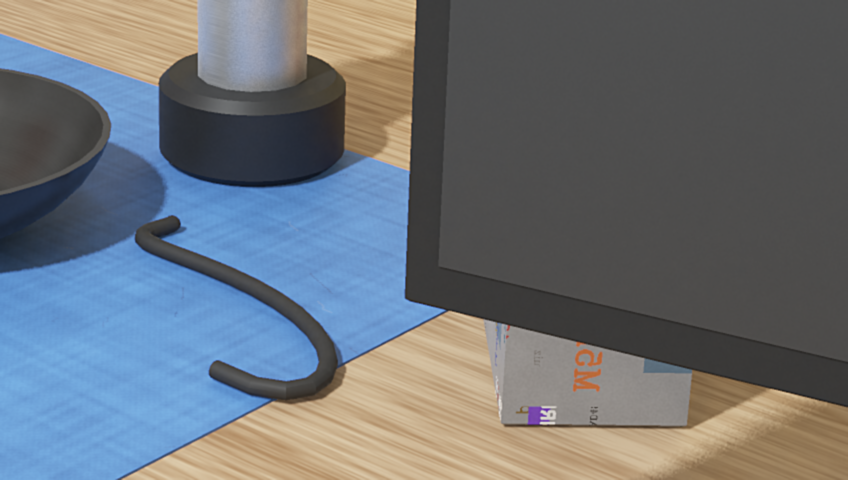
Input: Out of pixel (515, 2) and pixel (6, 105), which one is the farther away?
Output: pixel (6, 105)
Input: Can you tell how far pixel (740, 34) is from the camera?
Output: 0.457 m
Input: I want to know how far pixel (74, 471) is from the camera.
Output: 0.614 m
